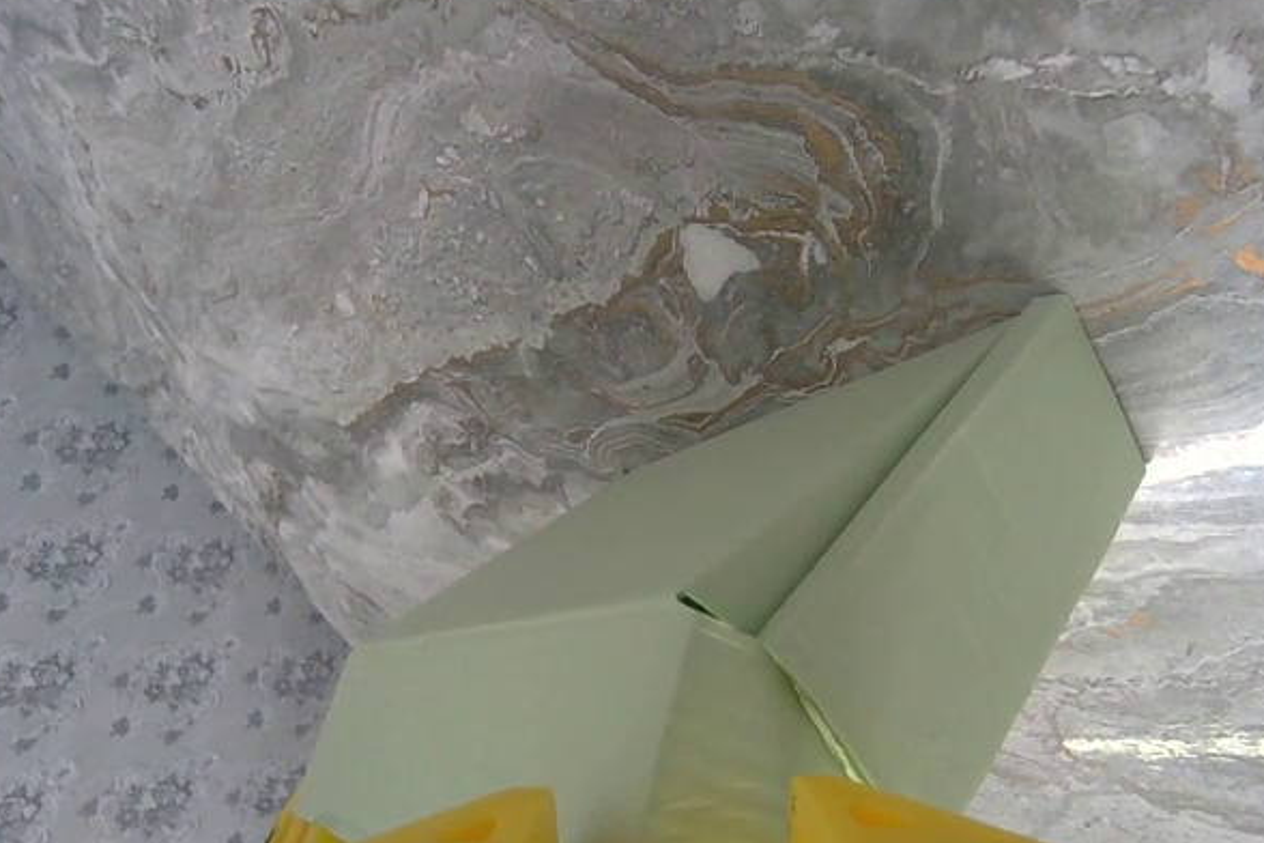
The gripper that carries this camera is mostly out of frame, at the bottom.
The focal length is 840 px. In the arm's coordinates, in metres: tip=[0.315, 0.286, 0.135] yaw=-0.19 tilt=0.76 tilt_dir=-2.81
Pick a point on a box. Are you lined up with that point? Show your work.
Box: at (596, 609)
Going straight down, the gripper lands at: (672, 819)
Offset right in the image ~ -0.026 m
Offset up in the image ~ 0.001 m
Image right, in the arm's axes = (cos(yaw), sin(yaw)) = (cos(-0.19), sin(-0.19)) = (0.982, -0.189)
Image up, in the arm's axes = (-sin(yaw), cos(yaw)) = (0.189, 0.982)
Move = offset right * image right + offset up * image up = -0.026 * (0.982, -0.189) + 0.001 * (0.189, 0.982) = (-0.025, 0.006) m
Goal = tip + move = (0.315, 0.286) + (-0.025, 0.006) = (0.290, 0.292) m
Length of the move = sqrt((-0.025)**2 + 0.006**2) = 0.026 m
Lined up (within 0.02 m)? 0.026 >= 0.02, so no
